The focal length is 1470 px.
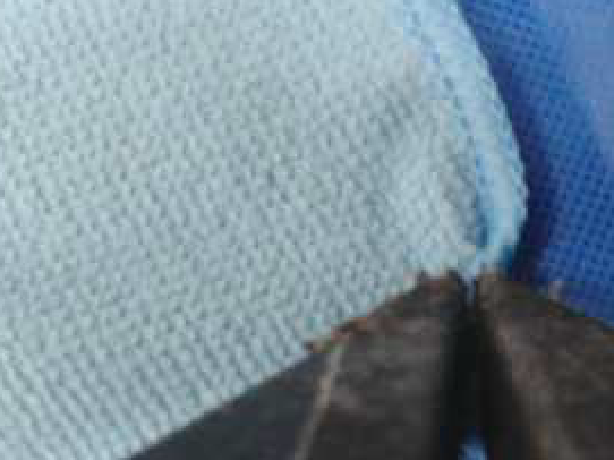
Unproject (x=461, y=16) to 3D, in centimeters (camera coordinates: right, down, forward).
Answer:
(1.6, -2.2, 15.2)

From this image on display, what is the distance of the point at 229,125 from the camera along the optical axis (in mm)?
153

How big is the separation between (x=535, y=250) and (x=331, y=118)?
0.027m

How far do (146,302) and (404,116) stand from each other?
1.28 inches

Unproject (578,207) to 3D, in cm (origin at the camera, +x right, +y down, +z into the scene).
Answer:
(2.9, -0.2, 15.4)

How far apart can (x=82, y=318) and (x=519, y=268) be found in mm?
49

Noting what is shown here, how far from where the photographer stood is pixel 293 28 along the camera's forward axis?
0.154m

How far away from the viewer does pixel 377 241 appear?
160 millimetres

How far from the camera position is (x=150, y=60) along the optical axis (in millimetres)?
154

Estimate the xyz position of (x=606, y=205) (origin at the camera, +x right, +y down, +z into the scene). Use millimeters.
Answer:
(32, -3, 154)

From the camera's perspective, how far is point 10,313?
152mm

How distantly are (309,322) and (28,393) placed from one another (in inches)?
1.23

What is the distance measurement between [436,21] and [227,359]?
0.045 metres

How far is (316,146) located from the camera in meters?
0.153

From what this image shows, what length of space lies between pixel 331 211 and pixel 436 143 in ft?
0.043

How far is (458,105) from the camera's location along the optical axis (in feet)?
0.498

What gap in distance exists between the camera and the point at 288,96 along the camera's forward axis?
15.3cm

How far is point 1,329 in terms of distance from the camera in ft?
0.499
